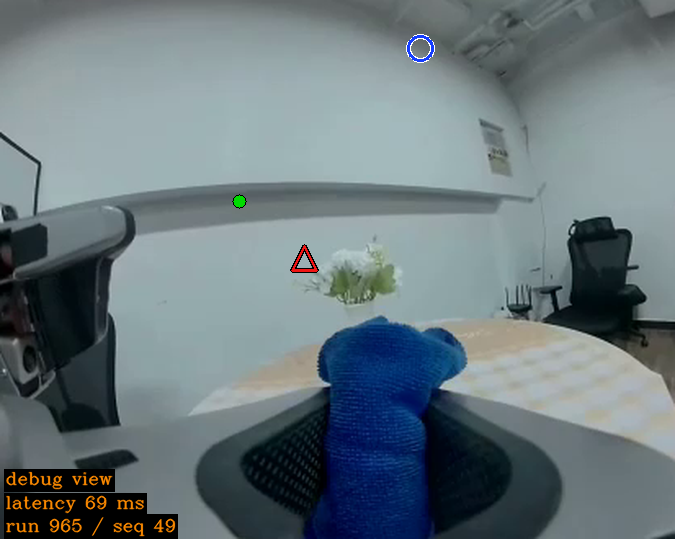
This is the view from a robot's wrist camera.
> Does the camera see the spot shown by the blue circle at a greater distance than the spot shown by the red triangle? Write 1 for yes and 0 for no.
1
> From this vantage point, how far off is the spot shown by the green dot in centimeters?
The depth is 127 cm.
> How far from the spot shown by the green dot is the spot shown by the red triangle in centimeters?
approx 46 cm
